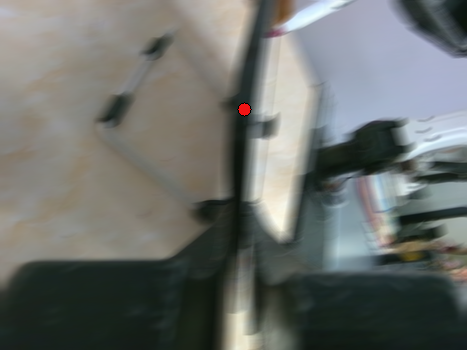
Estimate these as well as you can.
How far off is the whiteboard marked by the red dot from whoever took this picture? 7.8 centimetres
